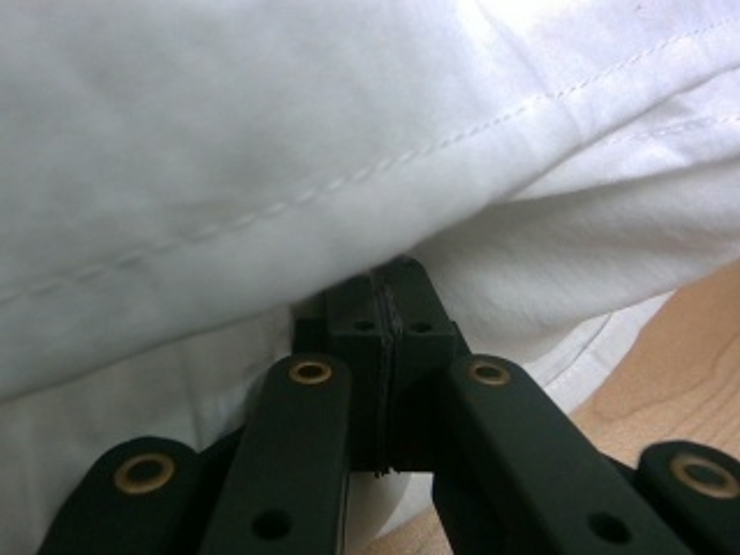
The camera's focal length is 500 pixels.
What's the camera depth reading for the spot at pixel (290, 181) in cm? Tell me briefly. The spot at pixel (290, 181) sits 7.2 cm from the camera.
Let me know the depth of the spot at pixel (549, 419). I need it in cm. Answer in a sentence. The spot at pixel (549, 419) lies at roughly 6.7 cm from the camera.
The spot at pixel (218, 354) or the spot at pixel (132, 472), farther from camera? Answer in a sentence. Of the pair the spot at pixel (218, 354) and the spot at pixel (132, 472), the one farther out is the spot at pixel (218, 354).
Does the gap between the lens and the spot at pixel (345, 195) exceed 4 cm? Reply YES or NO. YES
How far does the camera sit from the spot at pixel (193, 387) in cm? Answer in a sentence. The z-distance from the camera to the spot at pixel (193, 387) is 7.7 cm.
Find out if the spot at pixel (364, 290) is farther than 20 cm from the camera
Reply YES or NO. NO
